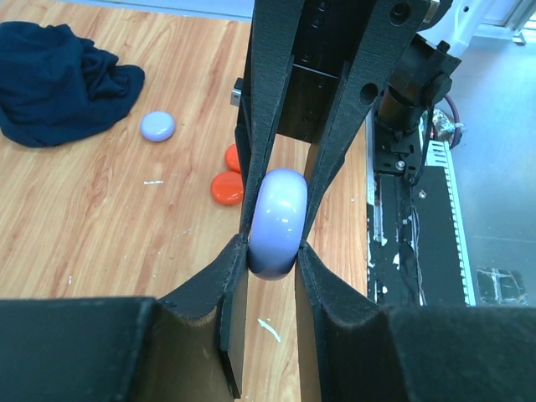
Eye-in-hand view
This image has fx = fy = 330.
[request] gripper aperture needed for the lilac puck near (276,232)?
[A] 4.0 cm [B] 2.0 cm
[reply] B
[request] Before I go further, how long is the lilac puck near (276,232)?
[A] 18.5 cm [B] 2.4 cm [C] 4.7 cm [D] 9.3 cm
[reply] C
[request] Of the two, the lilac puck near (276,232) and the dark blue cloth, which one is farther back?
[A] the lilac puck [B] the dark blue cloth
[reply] B
